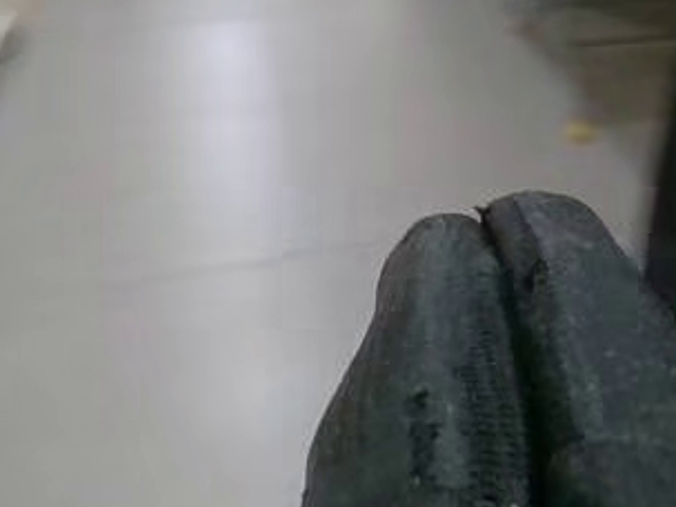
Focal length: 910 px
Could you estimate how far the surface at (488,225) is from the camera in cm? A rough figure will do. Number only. 9
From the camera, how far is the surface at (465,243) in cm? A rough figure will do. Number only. 8
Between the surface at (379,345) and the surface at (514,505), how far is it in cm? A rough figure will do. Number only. 2
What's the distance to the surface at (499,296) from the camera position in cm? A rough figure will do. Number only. 8
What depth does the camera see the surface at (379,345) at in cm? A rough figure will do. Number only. 7
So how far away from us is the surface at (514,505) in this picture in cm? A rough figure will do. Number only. 6
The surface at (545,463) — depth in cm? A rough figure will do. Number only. 6
